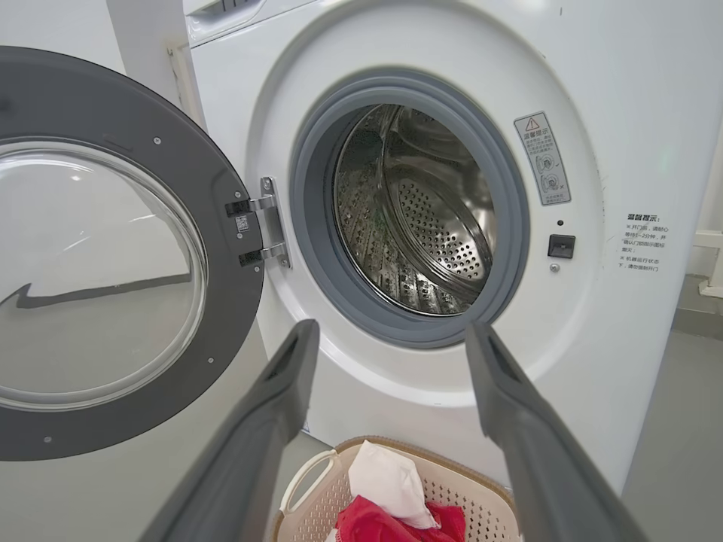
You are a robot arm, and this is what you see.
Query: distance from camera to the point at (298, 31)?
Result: 44.4 centimetres
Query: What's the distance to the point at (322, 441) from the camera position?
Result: 74.4 centimetres
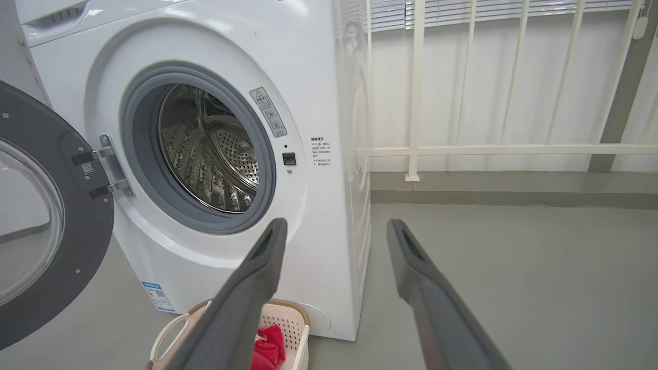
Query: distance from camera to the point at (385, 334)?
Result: 65.6 centimetres
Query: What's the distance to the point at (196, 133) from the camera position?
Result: 84.1 centimetres
